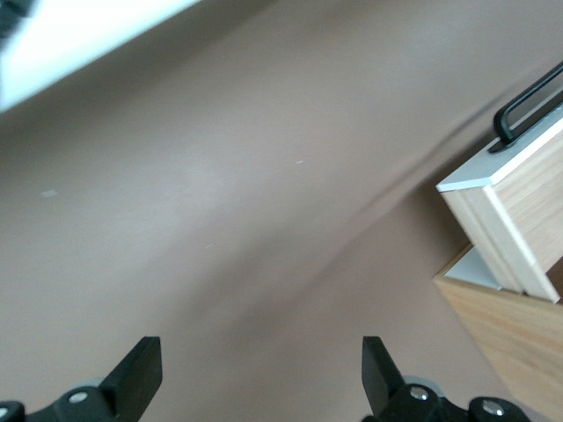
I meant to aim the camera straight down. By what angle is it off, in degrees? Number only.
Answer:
13
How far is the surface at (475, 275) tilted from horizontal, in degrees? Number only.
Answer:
88
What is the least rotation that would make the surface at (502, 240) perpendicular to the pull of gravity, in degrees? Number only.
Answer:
89
